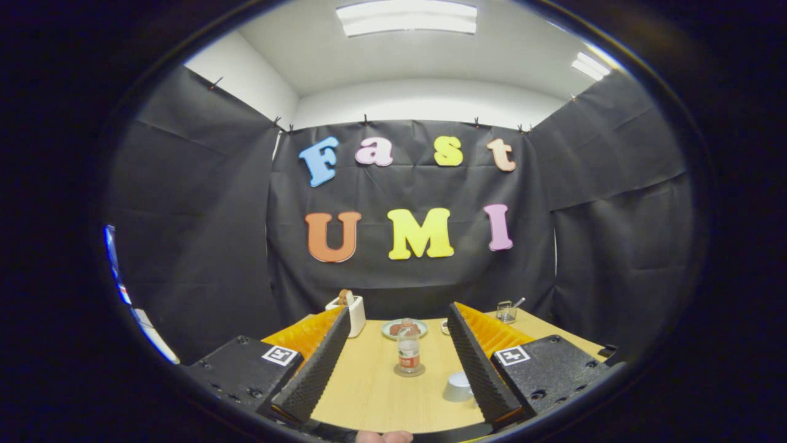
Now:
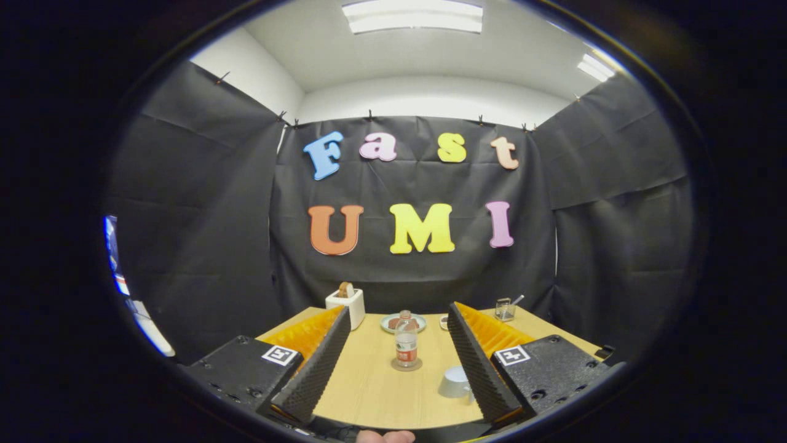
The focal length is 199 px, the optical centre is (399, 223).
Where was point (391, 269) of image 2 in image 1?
[391, 275]
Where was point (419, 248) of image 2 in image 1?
[418, 254]
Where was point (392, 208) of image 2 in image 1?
[390, 213]
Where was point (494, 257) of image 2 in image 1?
[493, 260]
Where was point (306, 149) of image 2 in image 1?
[301, 155]
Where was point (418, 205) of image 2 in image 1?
[416, 210]
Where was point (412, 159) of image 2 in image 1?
[408, 163]
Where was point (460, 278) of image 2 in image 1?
[460, 282]
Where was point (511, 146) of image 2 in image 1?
[508, 148]
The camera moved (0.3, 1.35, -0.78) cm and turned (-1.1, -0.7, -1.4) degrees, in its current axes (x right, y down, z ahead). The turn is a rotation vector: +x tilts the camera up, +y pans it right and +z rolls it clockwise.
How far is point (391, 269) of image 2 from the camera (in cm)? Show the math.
In image 1: (391, 275)
Lens distortion: too large to triangulate
Estimated depth ≈ 102.2 cm
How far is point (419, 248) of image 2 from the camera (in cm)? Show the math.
In image 1: (418, 254)
Lens distortion: small
Without the rotation = (418, 254) rotated by (1.1, 0.7, 1.4) degrees = (420, 251)
Parallax in y = 251 - 248 = 3 px, too small to triangulate
Estimated depth ≈ 104.9 cm
